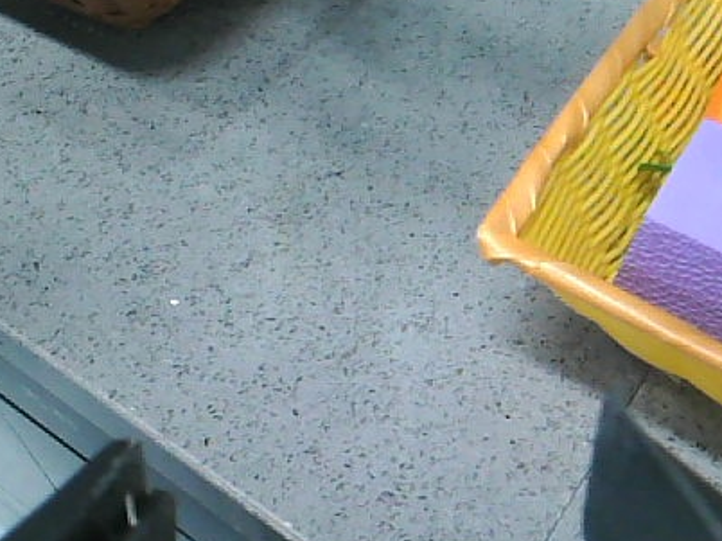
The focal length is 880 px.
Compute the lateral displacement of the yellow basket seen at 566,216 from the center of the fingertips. My estimate is 0.075 m right.
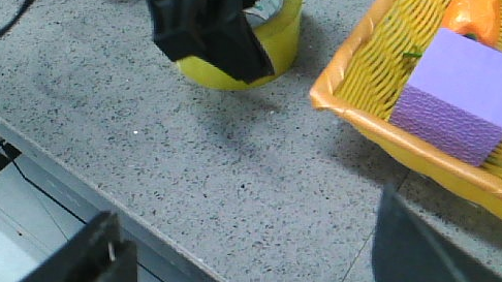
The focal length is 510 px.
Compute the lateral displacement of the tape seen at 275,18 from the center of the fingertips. My estimate is 0.021 m right.
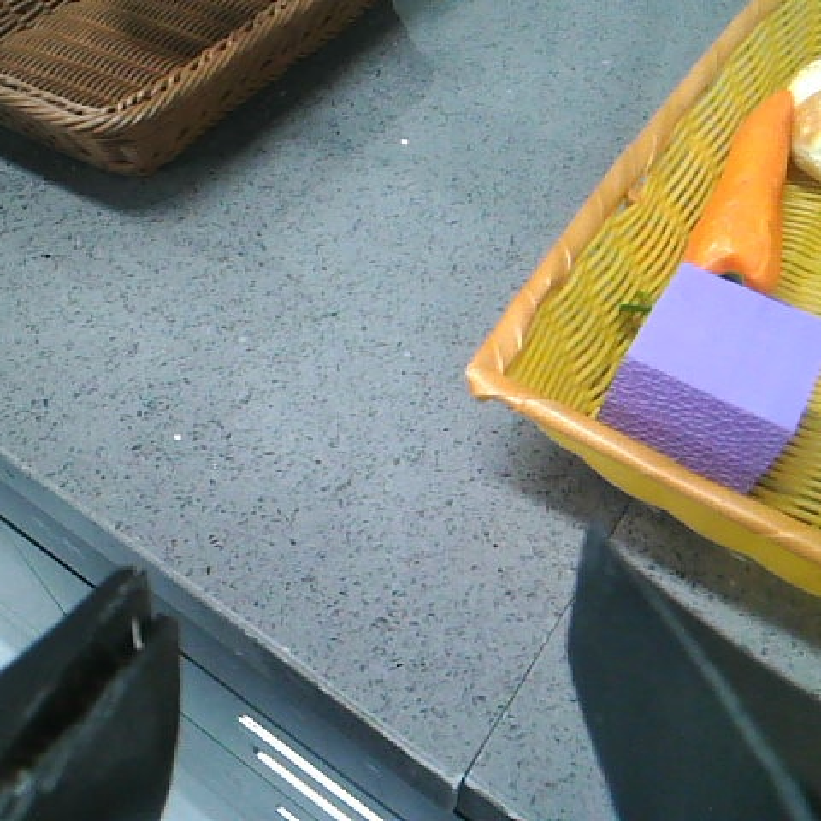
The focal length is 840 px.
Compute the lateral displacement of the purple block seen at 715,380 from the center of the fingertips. My estimate is 0.122 m right.
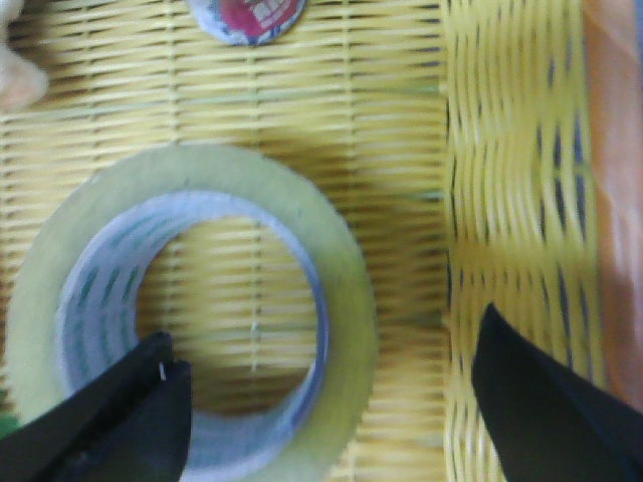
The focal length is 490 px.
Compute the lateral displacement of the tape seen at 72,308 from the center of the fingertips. My estimate is 0.078 m left.
